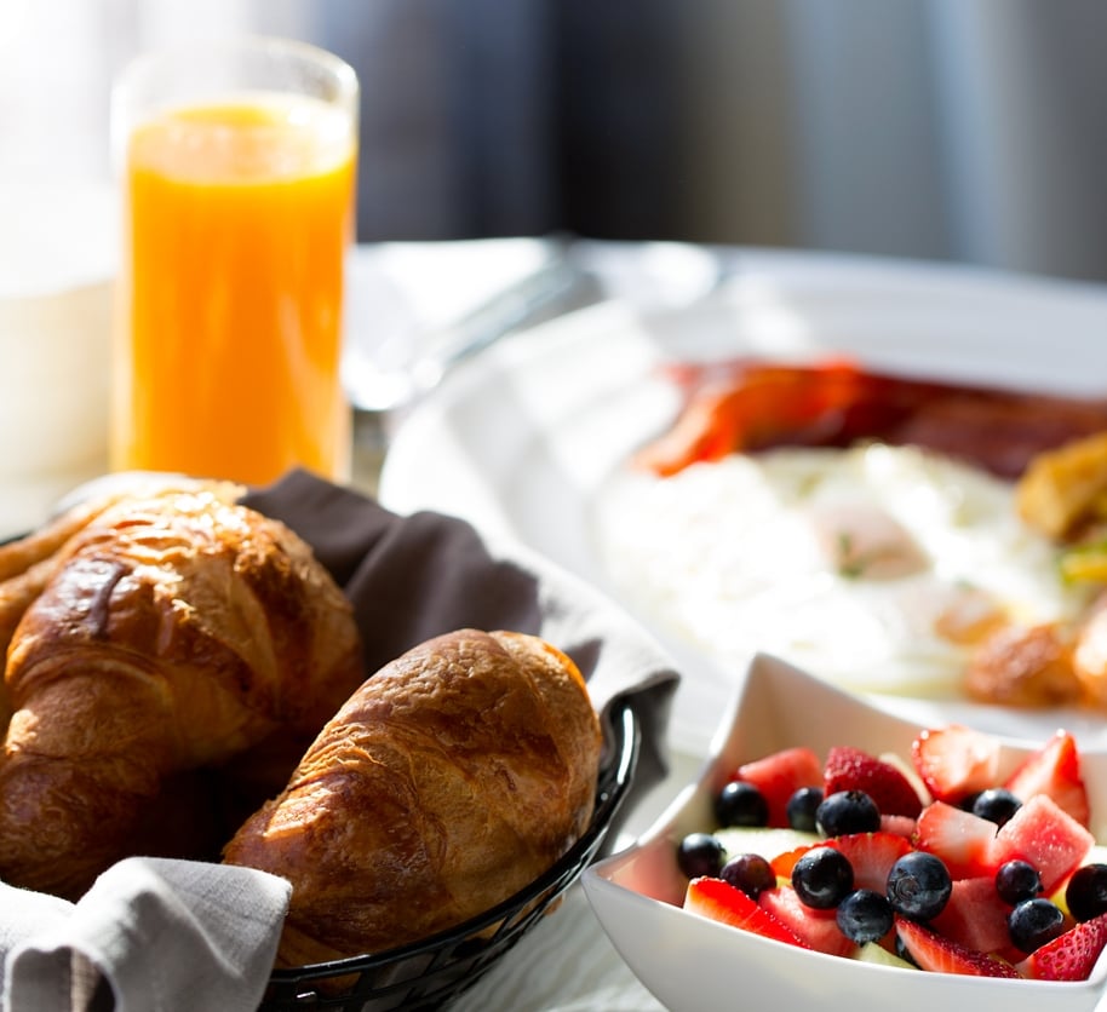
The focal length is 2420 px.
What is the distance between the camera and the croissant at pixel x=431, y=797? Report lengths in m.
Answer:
roughly 0.491 meters
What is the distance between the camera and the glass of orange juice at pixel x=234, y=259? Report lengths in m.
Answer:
roughly 0.728 meters
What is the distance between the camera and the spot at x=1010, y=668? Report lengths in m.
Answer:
roughly 0.729 meters
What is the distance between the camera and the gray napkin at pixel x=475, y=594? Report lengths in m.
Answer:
roughly 0.595 meters
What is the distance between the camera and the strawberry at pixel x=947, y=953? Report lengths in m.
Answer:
roughly 0.487 meters
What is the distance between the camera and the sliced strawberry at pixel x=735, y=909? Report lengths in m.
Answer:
roughly 0.500 meters
